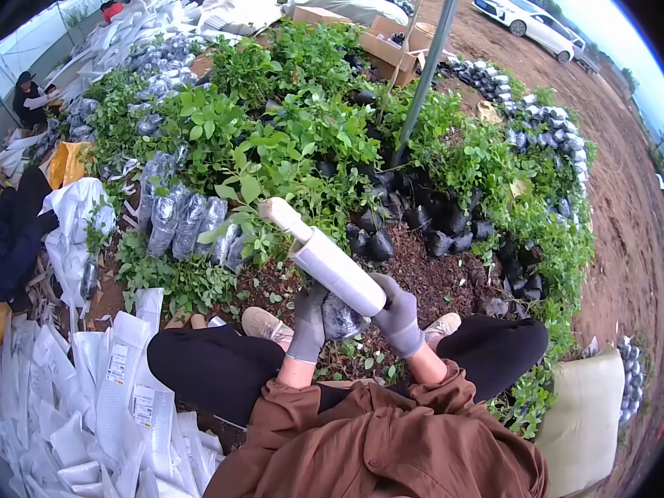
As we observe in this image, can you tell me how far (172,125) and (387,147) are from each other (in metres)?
0.876

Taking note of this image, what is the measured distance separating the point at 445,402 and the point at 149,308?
818 millimetres

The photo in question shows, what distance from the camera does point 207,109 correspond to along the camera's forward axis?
53.2cm

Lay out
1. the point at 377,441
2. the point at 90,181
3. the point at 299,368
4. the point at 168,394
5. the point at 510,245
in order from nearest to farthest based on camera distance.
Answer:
the point at 377,441
the point at 299,368
the point at 168,394
the point at 90,181
the point at 510,245

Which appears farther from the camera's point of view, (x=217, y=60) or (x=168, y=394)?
(x=217, y=60)

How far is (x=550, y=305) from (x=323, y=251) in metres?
1.067

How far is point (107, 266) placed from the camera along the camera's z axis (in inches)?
27.80

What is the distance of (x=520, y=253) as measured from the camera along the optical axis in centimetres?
92.0

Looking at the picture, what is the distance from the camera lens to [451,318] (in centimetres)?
79.5

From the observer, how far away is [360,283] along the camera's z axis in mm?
347

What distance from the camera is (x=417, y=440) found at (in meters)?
0.201

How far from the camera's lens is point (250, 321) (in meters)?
0.702

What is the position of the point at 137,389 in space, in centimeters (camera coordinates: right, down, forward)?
(-53.4, 38.9, 46.9)

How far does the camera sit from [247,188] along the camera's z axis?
1.176 ft

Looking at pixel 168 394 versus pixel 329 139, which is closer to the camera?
pixel 168 394

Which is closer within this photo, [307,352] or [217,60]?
[307,352]

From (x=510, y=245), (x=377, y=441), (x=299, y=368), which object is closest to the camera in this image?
(x=377, y=441)

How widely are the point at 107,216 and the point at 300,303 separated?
3.057 feet

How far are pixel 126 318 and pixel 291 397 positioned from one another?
56.7 centimetres

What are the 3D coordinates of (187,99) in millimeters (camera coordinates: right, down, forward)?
(-340, -366, 464)

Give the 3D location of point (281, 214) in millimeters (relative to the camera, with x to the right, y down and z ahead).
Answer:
(-56, -39, 285)

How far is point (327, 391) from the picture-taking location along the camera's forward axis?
499 millimetres

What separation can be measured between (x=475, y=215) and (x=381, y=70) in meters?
1.164
